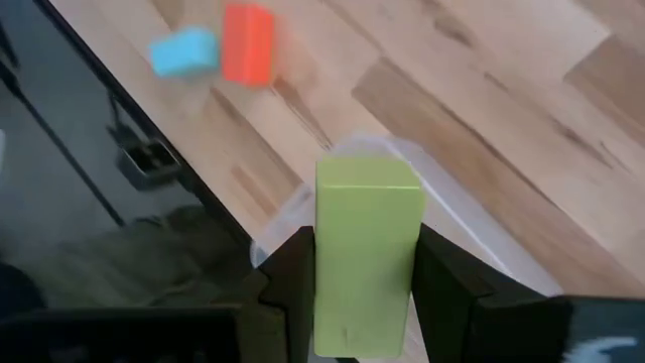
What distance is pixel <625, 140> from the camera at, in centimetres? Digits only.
19.6
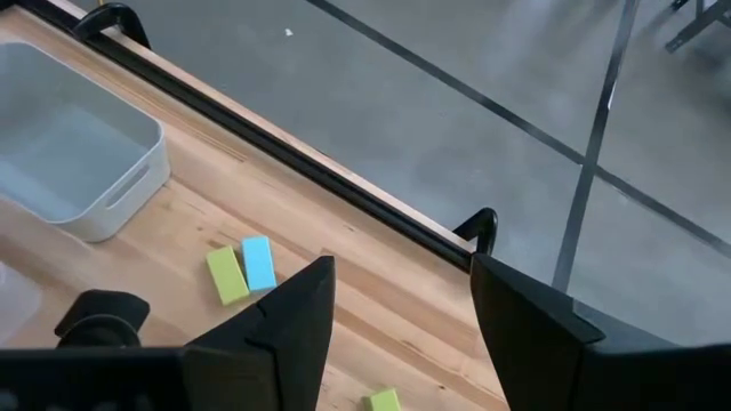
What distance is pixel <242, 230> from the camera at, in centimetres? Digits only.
44.9
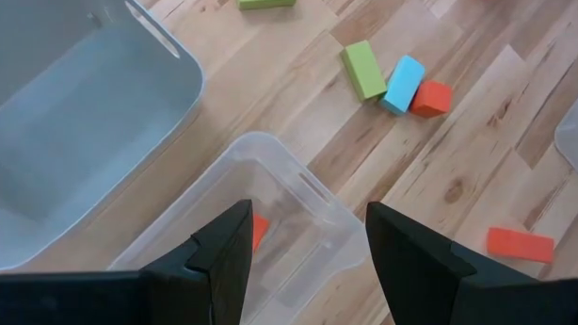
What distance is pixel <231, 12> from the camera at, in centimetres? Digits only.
31.9
